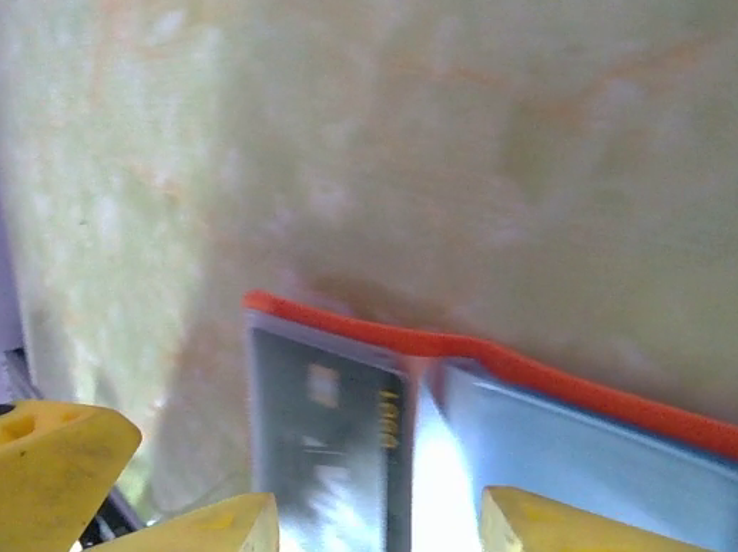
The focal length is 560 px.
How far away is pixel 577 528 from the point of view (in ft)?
0.238

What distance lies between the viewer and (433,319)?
0.135m

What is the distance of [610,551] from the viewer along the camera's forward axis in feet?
0.227

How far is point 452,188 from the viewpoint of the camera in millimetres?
125

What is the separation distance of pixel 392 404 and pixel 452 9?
0.286 feet

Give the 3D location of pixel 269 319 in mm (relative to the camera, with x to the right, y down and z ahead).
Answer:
(-27, 12, 153)

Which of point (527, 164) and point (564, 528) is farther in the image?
point (527, 164)

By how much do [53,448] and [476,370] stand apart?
0.396 feet

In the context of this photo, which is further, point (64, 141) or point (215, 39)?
point (64, 141)

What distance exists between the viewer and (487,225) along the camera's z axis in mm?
120

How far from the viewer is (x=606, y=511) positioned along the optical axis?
10.1cm

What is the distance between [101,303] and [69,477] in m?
0.167

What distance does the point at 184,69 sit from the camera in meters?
0.198

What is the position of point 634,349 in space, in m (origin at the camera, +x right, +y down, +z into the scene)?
(0.049, 0.014, 0.101)

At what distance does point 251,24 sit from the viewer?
0.166 metres

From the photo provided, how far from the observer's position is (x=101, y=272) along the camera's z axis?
0.978 ft

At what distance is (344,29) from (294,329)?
77 mm

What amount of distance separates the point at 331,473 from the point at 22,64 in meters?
0.323

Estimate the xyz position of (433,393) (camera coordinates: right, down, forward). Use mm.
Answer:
(15, 27, 126)

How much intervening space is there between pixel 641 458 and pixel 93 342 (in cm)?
32.0

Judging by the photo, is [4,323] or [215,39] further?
[4,323]

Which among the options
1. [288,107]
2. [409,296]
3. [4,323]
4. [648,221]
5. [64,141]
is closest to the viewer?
[648,221]

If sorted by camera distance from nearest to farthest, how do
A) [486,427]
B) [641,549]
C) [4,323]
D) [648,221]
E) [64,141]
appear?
[641,549] → [648,221] → [486,427] → [64,141] → [4,323]
